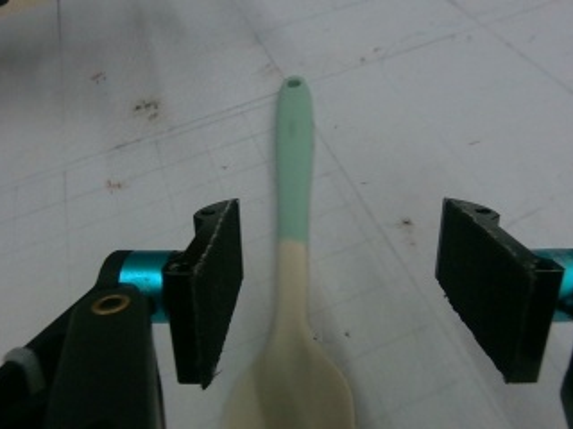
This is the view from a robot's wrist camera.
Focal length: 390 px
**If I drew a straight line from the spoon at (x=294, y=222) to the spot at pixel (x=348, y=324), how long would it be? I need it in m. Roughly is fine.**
0.05 m

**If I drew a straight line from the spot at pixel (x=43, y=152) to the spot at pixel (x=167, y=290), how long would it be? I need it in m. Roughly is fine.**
0.19 m

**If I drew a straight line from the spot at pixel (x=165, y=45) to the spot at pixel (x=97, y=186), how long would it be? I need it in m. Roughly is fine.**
0.12 m

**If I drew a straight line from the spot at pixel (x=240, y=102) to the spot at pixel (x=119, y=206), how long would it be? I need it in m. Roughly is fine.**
0.09 m

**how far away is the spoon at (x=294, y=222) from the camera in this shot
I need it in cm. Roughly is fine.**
17 cm

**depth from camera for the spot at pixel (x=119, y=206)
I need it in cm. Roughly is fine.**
19 cm

